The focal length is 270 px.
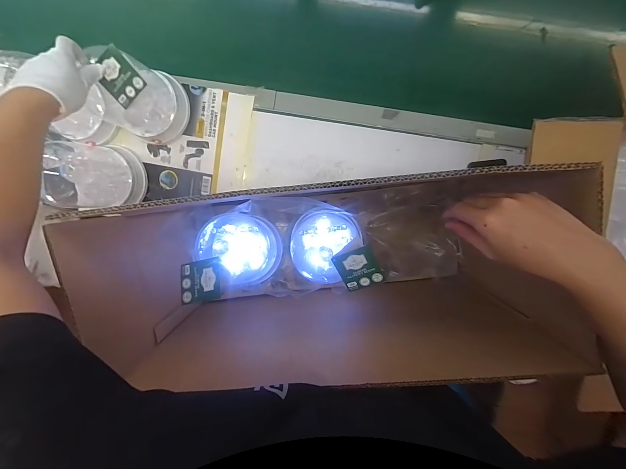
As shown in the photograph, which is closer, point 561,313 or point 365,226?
point 561,313

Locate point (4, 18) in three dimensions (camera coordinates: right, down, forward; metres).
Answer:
(-0.787, -0.552, 0.696)

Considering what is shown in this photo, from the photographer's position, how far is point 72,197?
26.46 inches

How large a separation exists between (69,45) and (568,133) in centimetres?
81.9

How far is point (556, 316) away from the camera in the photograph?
33.8 cm

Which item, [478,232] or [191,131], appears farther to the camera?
[191,131]

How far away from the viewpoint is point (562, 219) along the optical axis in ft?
0.84

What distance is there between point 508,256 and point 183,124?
65.7 cm

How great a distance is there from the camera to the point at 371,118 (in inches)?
24.01

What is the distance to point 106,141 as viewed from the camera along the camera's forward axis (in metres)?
0.63

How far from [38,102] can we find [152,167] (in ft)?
1.05

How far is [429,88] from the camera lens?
93.4 centimetres

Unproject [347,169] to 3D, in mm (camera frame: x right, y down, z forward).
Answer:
(79, -150, 627)

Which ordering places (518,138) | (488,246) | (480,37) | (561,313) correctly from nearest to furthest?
1. (488,246)
2. (561,313)
3. (518,138)
4. (480,37)

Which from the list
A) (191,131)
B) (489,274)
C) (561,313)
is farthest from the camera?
(191,131)

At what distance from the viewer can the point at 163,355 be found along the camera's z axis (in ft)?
1.41

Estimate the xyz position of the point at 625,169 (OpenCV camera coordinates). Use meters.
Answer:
(0.632, -0.131, 0.552)

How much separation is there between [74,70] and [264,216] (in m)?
0.36

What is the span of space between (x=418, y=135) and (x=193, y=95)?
1.667 ft

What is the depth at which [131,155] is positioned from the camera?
0.63 m

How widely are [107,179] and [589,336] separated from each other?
849 mm

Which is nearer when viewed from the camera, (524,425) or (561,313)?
(561,313)

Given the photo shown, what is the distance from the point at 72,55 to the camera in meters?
0.40
